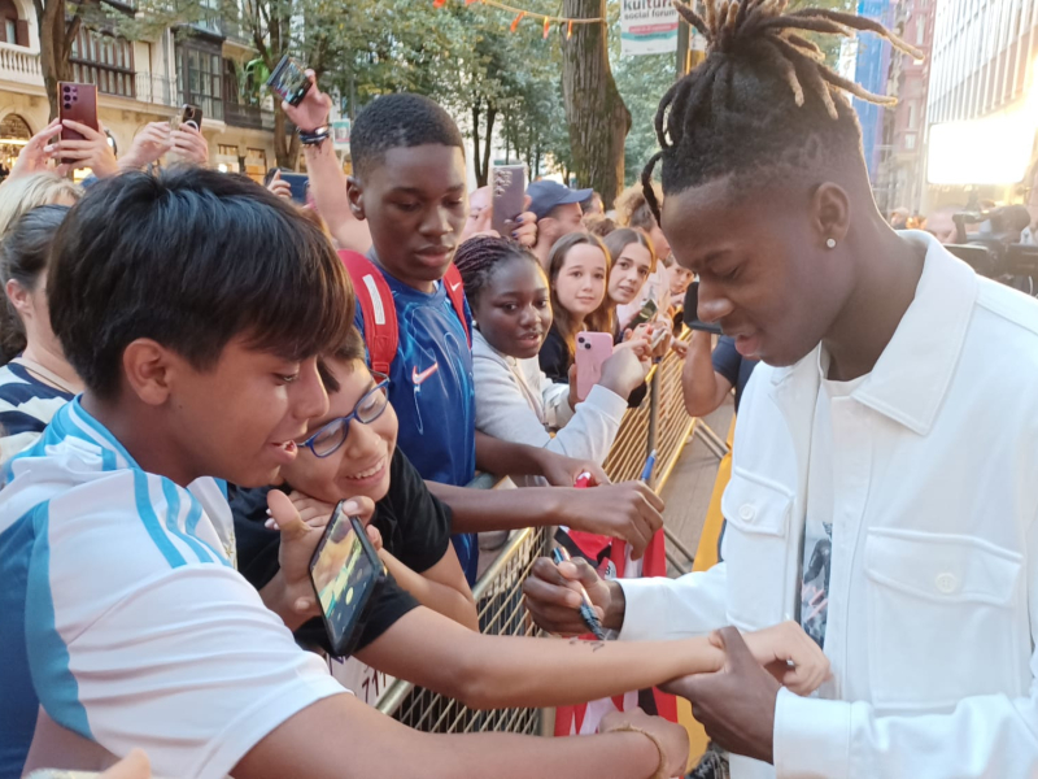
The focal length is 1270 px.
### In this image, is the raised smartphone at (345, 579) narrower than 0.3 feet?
yes

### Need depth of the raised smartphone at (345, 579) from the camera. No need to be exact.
Its depth is about 4 feet.

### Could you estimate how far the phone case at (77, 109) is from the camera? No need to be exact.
Its depth is about 8 feet.

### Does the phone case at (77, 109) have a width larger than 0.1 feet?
yes

